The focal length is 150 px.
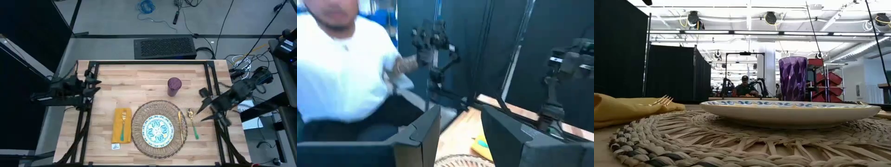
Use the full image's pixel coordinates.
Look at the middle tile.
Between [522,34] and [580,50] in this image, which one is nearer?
[580,50]

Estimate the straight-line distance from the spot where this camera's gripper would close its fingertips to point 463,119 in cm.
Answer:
64.3

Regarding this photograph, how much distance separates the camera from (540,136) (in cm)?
6.2

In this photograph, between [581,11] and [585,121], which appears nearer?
[581,11]

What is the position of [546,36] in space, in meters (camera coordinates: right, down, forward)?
(0.783, -0.383, 1.172)

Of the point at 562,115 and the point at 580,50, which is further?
the point at 562,115

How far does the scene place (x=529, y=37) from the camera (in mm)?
1241

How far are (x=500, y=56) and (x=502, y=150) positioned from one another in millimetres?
1464

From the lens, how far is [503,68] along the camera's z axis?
1.442 meters

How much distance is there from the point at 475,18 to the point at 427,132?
4.877ft

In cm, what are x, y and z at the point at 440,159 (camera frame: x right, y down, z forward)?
(-2.2, 25.2, 50.9)

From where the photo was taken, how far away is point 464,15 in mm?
1444

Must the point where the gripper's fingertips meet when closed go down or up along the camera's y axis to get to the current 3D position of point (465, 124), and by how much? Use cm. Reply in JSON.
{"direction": "down", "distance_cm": 16.4}

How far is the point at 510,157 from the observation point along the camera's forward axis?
2.67 inches

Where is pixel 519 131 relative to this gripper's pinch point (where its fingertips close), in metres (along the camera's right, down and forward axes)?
(0.022, 0.002, -0.043)

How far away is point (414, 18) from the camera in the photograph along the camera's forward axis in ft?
6.082

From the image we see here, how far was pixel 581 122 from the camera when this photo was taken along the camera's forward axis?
125.1 centimetres

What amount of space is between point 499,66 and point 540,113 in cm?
85.7

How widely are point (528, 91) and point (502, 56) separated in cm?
40.2

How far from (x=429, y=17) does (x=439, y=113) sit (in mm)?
1823

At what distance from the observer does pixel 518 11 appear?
1239mm

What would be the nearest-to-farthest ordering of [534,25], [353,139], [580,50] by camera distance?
[580,50] → [353,139] → [534,25]

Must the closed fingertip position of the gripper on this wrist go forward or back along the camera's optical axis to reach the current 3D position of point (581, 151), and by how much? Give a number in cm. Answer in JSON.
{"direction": "back", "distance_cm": 7.3}

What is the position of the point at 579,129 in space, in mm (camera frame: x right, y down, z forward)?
(656, 220, 737)

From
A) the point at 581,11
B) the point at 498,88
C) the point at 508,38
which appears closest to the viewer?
the point at 581,11

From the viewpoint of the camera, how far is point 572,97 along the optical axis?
1.241m

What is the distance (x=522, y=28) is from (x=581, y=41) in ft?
2.770
